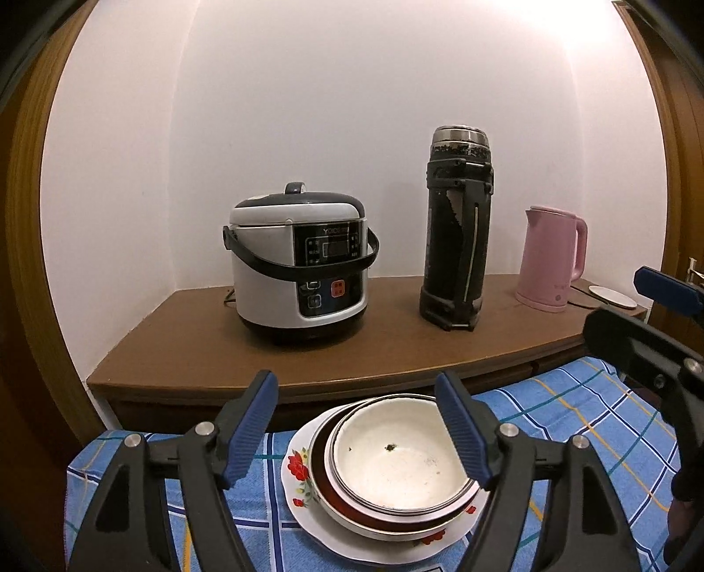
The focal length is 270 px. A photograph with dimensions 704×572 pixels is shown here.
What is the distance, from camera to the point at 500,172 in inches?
25.97

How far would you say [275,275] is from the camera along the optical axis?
0.311 meters

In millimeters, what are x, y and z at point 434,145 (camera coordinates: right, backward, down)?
(130, -376, -257)

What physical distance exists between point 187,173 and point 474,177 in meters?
0.615

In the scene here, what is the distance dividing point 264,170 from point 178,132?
0.860ft

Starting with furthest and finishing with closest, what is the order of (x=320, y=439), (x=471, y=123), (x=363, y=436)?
(x=471, y=123) → (x=363, y=436) → (x=320, y=439)

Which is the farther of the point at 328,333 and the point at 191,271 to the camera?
the point at 191,271

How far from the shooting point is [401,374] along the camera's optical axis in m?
0.321

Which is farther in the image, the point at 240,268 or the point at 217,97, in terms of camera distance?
the point at 217,97

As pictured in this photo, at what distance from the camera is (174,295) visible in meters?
0.560

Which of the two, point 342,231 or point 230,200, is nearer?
point 342,231

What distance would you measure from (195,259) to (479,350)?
651 mm

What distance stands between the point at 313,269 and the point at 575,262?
0.662 metres

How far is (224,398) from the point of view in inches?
11.06

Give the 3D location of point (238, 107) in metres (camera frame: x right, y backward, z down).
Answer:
(-0.276, -0.472, -0.463)

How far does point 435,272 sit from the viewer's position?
433 millimetres

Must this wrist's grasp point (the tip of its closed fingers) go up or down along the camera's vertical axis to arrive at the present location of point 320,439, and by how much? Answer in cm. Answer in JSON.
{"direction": "down", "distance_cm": 7.0}

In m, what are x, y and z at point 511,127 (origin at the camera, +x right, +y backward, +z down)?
(0.486, -0.607, -0.546)

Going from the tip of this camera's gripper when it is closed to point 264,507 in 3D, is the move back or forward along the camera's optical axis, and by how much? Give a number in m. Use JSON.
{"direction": "forward", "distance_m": 0.051}

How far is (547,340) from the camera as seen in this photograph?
1.269 ft

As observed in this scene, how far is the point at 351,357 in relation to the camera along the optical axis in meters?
0.351

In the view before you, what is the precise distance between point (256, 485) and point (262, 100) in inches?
28.29

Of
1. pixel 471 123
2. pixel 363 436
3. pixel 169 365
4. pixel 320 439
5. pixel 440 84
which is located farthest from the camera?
pixel 471 123

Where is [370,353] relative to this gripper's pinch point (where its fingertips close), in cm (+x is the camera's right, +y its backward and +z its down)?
(2.2, -23.1, 3.3)

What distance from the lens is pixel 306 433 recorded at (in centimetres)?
23.4

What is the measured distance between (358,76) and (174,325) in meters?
0.695

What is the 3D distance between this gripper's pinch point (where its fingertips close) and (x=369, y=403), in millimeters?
97
